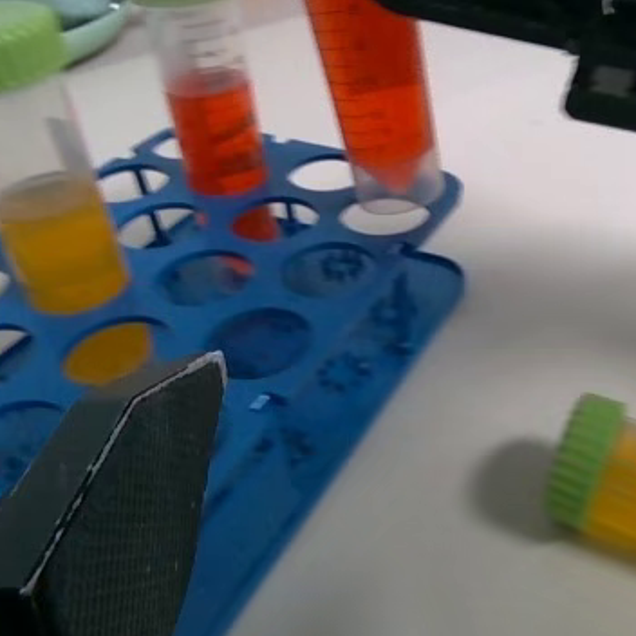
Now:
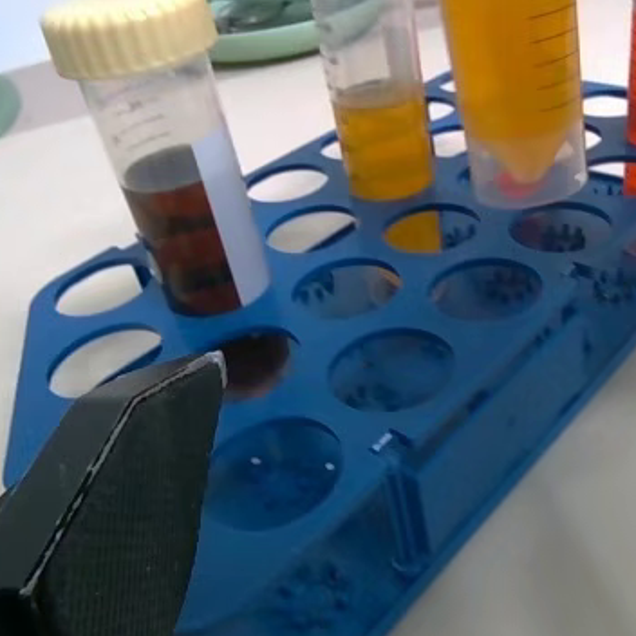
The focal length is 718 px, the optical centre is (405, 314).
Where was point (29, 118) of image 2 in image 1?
out of view
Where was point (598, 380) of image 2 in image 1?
[317, 489]
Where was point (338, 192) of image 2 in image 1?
[17, 301]
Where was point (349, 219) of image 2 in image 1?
[30, 334]
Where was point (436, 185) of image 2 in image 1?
[130, 287]
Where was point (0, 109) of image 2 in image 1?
out of view
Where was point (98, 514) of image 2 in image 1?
on the gripper
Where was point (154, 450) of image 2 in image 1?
on the gripper
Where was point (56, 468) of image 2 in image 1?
on the gripper
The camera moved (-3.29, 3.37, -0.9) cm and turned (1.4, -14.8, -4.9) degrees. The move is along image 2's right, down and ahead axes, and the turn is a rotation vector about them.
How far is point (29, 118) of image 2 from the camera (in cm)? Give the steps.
Match in image 1: out of view, so can't triangulate
Depth by eye ~ 47.7 cm
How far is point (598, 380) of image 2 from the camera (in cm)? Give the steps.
Match in image 1: (317, 489)
Lens distortion: small
Without the rotation = (317, 489) rotated by (-1.4, 14.8, 4.9) degrees = (488, 507)
Shift in y = 507 - 380 = 127 px
Pixels from centre = 507 - 314 = 193 px
Depth = (focal length * move down - pixels from centre * move ahead) / shift = (718 * 3.37 - 193 * (-0.9)) / 127 = (2419.66 - (-173.7)) / 127 = 2593.36 / 127 = 20.4 cm
